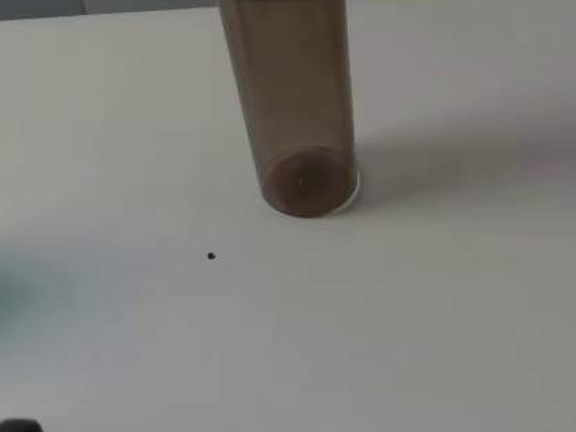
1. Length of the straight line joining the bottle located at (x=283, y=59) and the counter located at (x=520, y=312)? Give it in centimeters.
Around 17.9 cm, point to point.
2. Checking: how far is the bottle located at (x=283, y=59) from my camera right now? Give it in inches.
Roughly 15.9 in from the viewpoint.
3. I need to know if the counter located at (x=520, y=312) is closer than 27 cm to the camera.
Nope.
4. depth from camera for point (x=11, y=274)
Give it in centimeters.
The depth is 49.6 cm.
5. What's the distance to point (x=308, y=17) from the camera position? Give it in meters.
It's 0.390 m away.
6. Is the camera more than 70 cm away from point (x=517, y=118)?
Nope.
